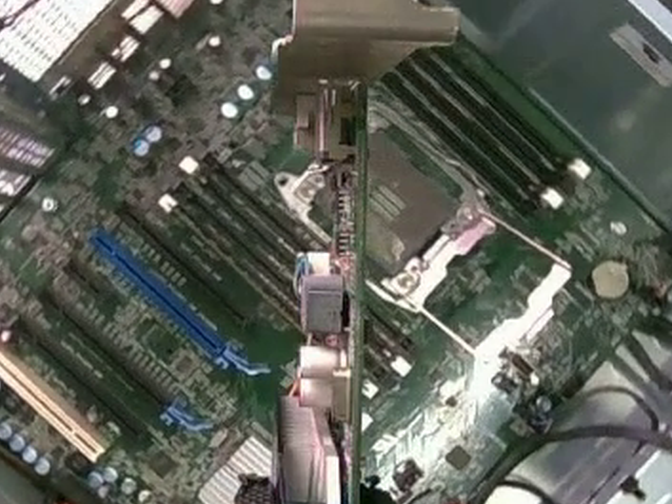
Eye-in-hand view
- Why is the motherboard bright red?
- The motherboard is green, not red.
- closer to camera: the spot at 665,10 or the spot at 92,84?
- the spot at 665,10
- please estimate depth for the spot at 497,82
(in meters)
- 0.402 metres
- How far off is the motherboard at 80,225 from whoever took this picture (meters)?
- 0.388 metres
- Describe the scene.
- The view looks down into an open computer case with a green motherboard covered in slots, chips and capacitors. A circuit card is held edge-on in the foreground, with a metal bracket at its top. Dark cables and metal case panels are visible around the edges.
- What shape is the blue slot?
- Long, straight and narrow
